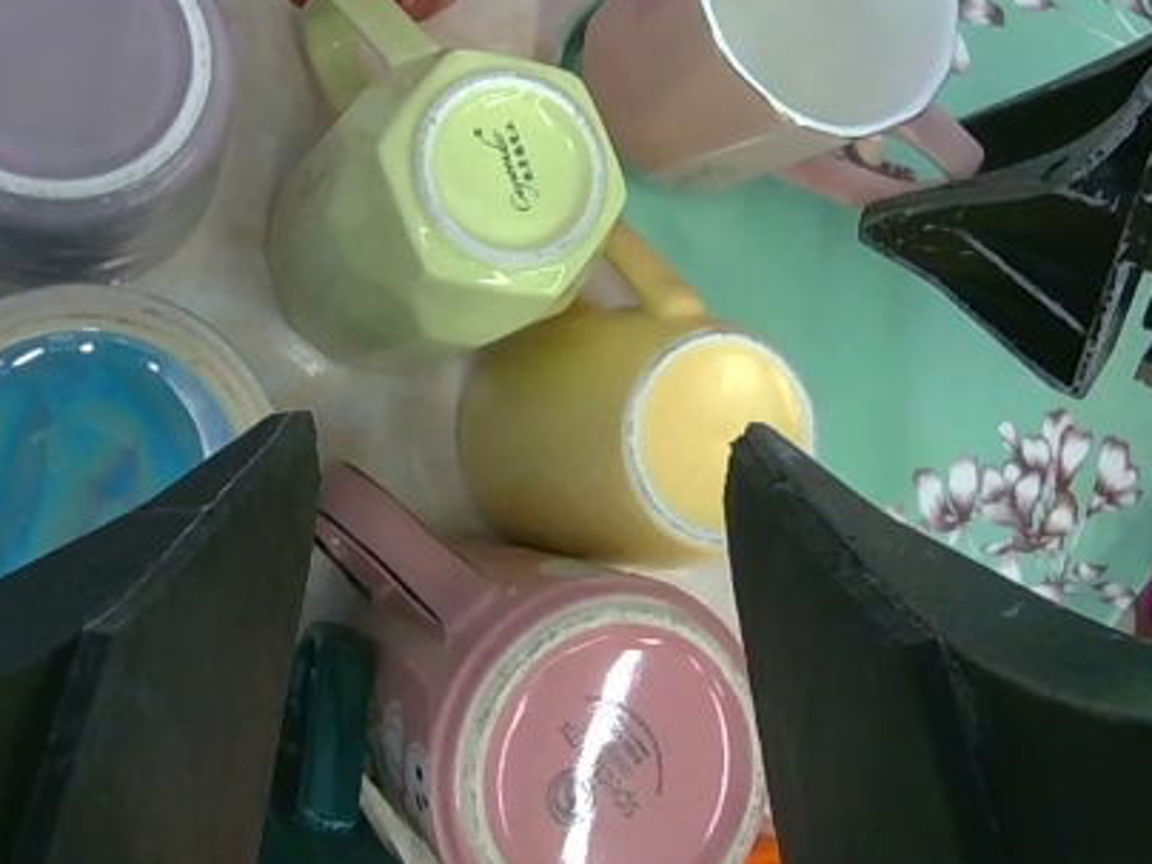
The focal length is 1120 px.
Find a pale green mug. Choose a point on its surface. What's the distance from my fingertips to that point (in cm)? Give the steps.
Where the fingertips would meet: at (514, 453), depth: about 14.9 cm
Pale green mug: at (451, 209), depth: about 25.7 cm
Ahead = object depth - fingertip depth = 25.7 - 14.9 = 10.8 cm
Right of the fingertips: about -1.4 cm
Down from the fingertips: about -4.2 cm
Straight-line distance = sqrt(ahead^2 + right^2 + down^2) = sqrt(10.8^2 + (-1.4)^2 + (-4.2)^2) = 11.7 cm
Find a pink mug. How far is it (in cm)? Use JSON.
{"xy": [566, 748], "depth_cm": 24.8}
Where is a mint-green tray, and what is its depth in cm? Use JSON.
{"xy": [1059, 491], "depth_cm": 44.1}
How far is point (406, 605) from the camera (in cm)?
28.1
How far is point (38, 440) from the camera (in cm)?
22.2
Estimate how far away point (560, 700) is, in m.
0.247
